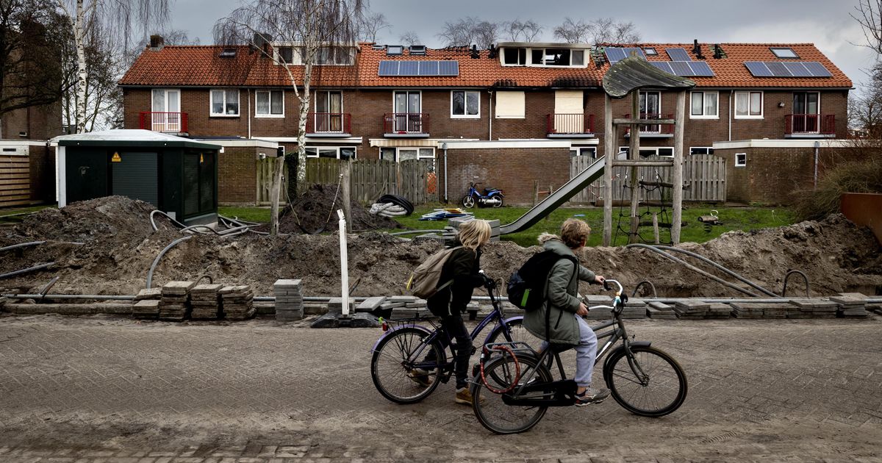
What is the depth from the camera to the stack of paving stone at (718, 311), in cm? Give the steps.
Edge pixels: (707, 312), (732, 313)
Physical size across the view ≈ 36.1 cm
Size in the image = √((732 − 707)² + (313 − 312)²) = 25 px
Focal length ≈ 750 px
Distance from the camera = focal length × physical size ÷ size in the image = 750 × 36.1 ÷ 25 = 1083.0 cm
